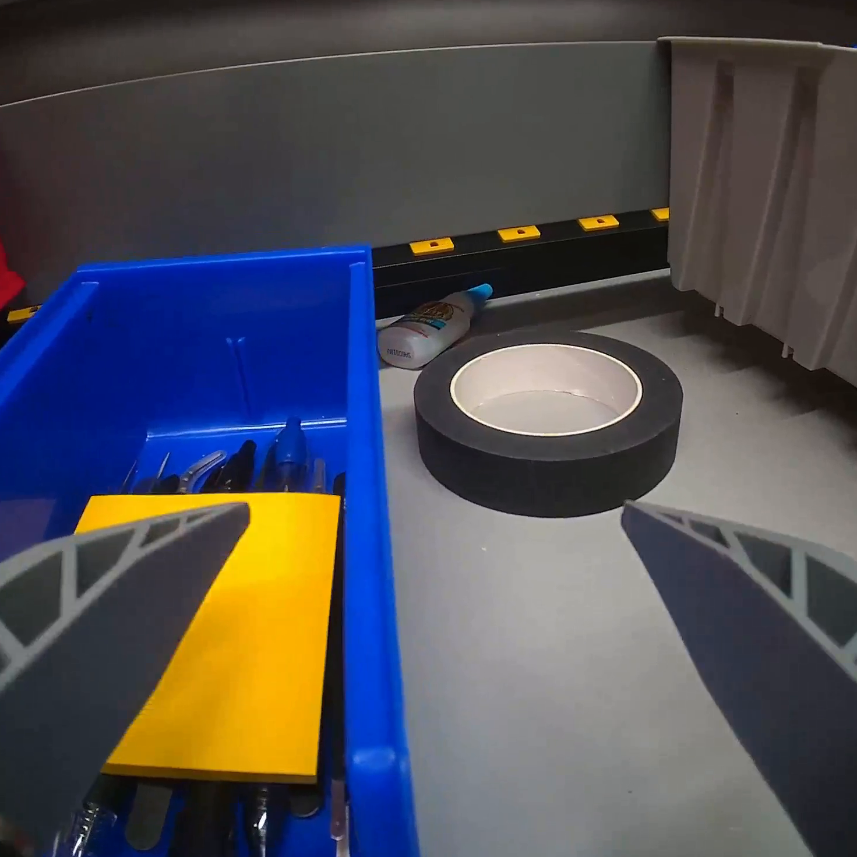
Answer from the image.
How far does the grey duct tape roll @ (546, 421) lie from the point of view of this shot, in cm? About 22.5 cm from the camera.
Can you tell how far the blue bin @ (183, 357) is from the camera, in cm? Estimated at 20.6 cm.
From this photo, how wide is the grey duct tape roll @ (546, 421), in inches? 3.9 in or so.
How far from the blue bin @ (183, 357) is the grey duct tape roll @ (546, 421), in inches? They're about 5.6 in apart.
